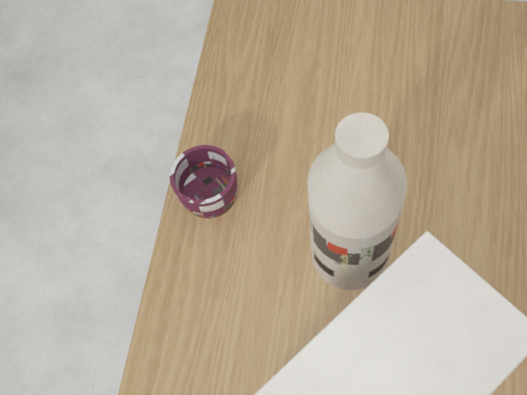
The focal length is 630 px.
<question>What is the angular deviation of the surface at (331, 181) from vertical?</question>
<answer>about 26 degrees</answer>
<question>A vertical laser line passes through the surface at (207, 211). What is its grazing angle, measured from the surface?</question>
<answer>about 4 degrees</answer>
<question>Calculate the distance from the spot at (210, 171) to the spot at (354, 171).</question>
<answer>about 8.7 inches</answer>
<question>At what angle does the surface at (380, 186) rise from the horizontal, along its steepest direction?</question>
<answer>about 64 degrees</answer>
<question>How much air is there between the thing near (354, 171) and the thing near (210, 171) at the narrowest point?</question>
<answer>about 3.0 inches</answer>
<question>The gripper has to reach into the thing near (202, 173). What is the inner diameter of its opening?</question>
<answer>about 1.9 inches</answer>
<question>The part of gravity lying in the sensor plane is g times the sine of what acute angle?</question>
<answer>about 26 degrees</answer>
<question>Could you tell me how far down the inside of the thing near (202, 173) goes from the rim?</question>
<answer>about 1.2 inches</answer>
